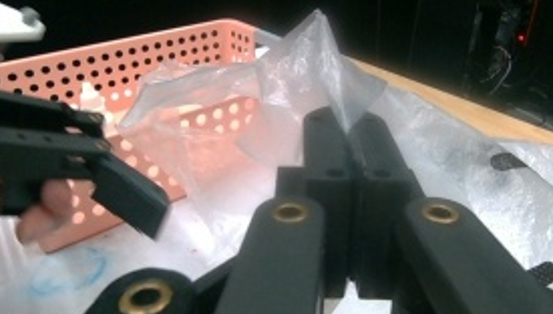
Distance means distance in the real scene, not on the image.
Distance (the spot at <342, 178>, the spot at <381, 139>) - 2 cm
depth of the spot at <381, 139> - 9 cm
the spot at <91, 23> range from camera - 95 cm
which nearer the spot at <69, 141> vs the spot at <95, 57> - the spot at <69, 141>
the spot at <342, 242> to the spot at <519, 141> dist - 42 cm
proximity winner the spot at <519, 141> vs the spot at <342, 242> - the spot at <342, 242>
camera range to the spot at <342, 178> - 8 cm
